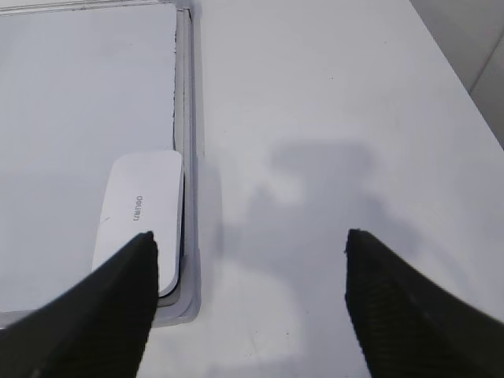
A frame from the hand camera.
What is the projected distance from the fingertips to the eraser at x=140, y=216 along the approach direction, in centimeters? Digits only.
15.5
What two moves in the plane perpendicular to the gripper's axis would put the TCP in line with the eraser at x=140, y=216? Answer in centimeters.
left: 8.0, then down: 7.6
